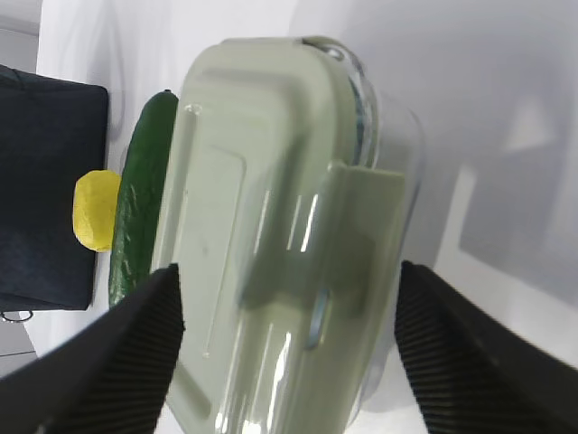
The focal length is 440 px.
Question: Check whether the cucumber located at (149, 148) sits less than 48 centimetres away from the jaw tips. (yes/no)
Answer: yes

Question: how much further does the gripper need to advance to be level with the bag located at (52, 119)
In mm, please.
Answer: about 323 millimetres

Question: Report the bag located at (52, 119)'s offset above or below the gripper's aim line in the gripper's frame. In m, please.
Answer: down 0.032 metres

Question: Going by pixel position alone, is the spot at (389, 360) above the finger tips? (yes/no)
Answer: no

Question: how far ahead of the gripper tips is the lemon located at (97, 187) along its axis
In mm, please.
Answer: about 246 millimetres

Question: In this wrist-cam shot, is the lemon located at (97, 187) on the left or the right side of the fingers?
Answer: left

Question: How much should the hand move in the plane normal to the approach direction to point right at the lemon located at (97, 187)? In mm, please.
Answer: left 153 millimetres and down 70 millimetres

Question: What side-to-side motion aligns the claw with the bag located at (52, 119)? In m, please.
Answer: left 0.216 metres

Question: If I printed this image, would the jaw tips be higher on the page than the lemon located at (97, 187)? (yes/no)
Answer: no

